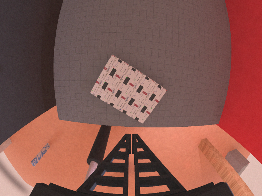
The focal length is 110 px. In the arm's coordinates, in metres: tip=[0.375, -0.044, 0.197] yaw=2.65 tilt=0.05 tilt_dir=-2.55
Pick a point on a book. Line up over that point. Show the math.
Book: at (128, 89)
Where the gripper would land: (129, 90)
Gap right in the picture ~ -0.005 m
Gap up in the picture ~ 0.002 m
Picture right, in the arm's axes = (cos(yaw), sin(yaw)) = (cos(2.65), sin(2.65)) = (-0.882, 0.472)
Picture up, in the arm's axes = (-sin(yaw), cos(yaw)) = (-0.472, -0.882)
Move = gap right * picture right + gap up * picture up = -0.005 * (-0.882, 0.472) + 0.002 * (-0.472, -0.882) = (0.003, -0.004) m
Goal = tip + move = (0.375, -0.044) + (0.003, -0.004) = (0.378, -0.048) m
Distance to move = sqrt(0.003**2 + (-0.004)**2) = 0.005 m
Lined up to begin with (within 0.02 m)? 0.005 < 0.02, so yes
